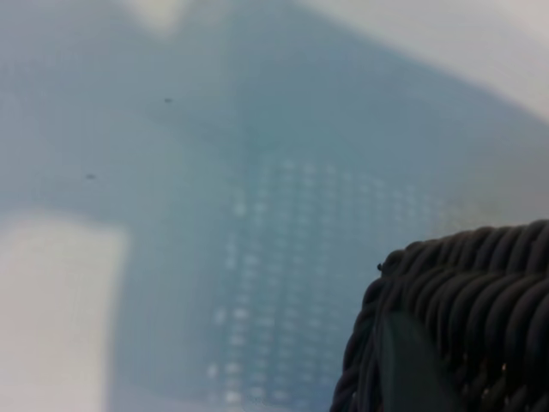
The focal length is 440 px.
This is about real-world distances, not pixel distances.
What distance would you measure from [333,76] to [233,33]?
0.187ft

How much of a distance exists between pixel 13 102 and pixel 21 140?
1.5cm

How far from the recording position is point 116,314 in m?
0.177

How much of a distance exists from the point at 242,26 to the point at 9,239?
5.39 inches

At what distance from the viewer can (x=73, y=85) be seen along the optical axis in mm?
182

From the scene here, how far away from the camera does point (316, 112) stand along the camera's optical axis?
0.754 ft

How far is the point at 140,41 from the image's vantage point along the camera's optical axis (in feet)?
0.638

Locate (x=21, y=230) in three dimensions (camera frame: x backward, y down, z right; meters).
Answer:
(-0.165, 0.013, -0.095)

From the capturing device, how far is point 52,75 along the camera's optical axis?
0.179 m

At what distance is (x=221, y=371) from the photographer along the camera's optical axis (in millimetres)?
191

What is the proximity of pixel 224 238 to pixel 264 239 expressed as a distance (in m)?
0.019

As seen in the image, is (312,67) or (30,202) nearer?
(30,202)

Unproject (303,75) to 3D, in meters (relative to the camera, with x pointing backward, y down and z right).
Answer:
(-0.228, -0.061, 0.012)

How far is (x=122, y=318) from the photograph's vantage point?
17.8 cm

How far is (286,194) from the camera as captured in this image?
214 mm

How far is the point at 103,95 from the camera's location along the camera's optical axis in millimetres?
186

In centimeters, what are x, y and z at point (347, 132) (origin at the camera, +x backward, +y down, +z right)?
(-23.7, -3.3, 3.6)

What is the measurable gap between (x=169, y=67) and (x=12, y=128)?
6.8 cm

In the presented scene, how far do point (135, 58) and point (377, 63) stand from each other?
0.130 metres

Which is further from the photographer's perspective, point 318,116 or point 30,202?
point 318,116
